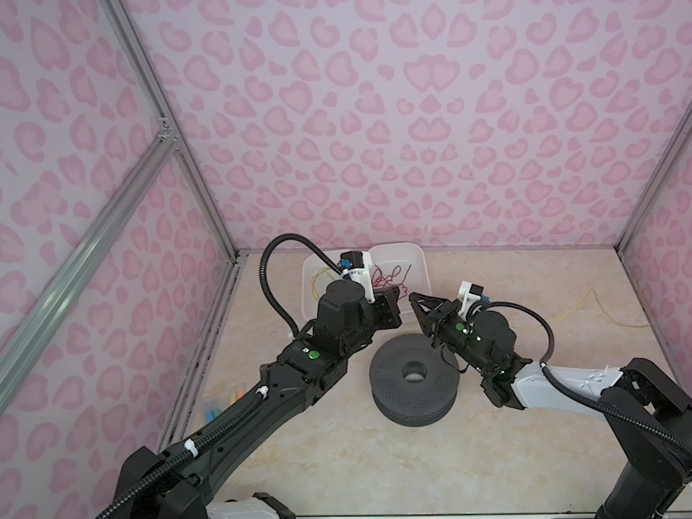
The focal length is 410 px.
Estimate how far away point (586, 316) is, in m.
1.08
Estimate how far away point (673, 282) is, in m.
1.06
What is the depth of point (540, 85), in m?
0.91
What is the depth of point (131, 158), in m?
0.84
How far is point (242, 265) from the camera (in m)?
1.22
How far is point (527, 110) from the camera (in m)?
0.95
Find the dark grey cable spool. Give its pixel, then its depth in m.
(421, 397), 0.863 m
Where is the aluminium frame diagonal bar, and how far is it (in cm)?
(59, 295), 62.8 cm
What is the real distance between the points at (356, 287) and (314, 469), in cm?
45.5
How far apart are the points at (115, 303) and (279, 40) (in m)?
0.62
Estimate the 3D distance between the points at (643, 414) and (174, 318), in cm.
98.9
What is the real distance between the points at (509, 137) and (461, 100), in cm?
15.2
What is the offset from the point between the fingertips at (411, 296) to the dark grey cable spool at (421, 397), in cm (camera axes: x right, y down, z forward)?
2.2, 21.4, 4.1
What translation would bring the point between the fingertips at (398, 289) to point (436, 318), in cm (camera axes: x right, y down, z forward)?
6.8, 5.1, -5.7
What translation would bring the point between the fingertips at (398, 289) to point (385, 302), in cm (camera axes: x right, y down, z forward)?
-1.9, 2.2, -10.6
